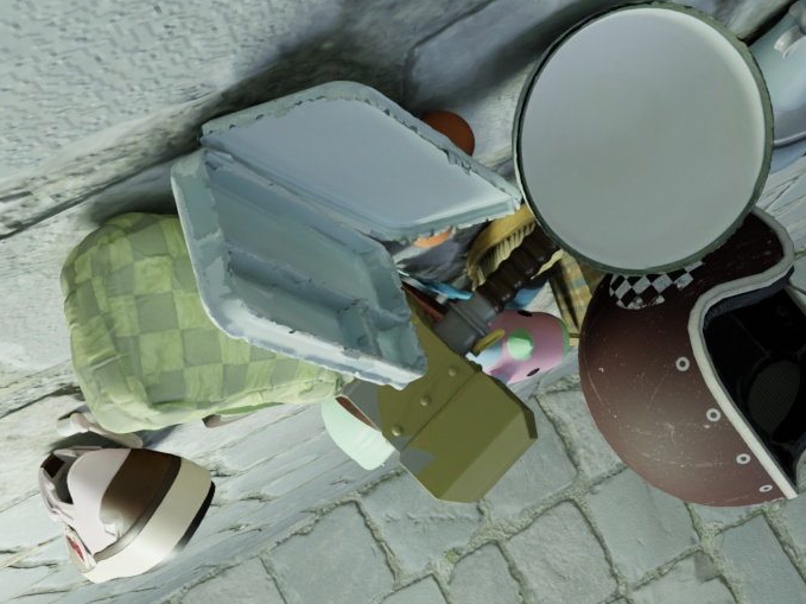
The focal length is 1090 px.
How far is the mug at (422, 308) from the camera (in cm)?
92.8
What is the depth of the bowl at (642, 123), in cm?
63.5
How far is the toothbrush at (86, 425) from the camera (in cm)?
88.5
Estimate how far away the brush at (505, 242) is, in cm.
93.9
